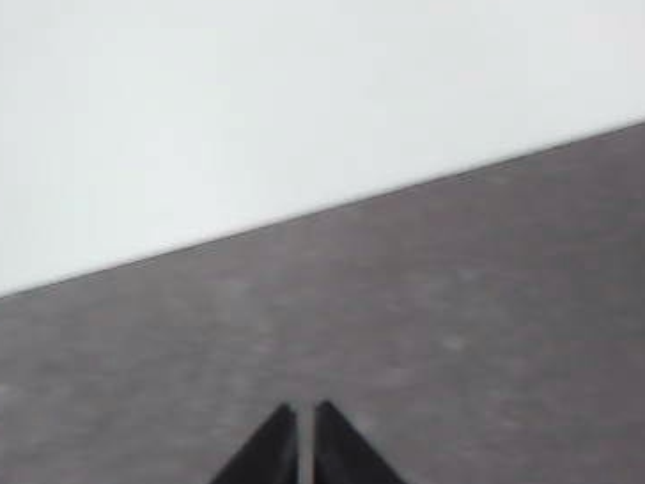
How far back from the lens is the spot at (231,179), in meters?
0.805 meters
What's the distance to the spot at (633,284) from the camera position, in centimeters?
53.0 centimeters
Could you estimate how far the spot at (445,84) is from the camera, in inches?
29.0 inches
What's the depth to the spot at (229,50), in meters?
0.744 meters
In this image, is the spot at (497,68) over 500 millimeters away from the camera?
yep
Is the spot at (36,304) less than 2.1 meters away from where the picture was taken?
yep
